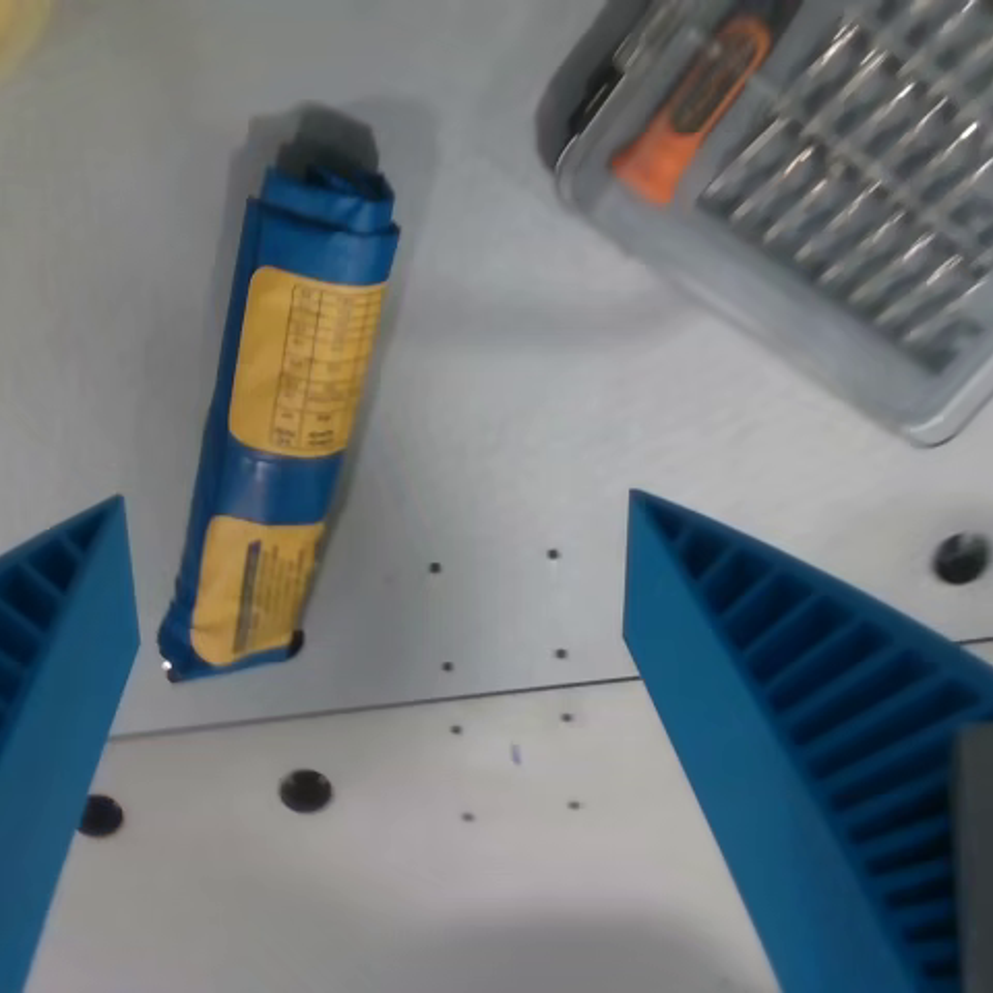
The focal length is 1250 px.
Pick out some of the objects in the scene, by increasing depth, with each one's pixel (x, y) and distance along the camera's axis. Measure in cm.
- blue plastic bag roll: [317, 249]; 30.5 cm
- orange screwdriver: [654, 164]; 31.1 cm

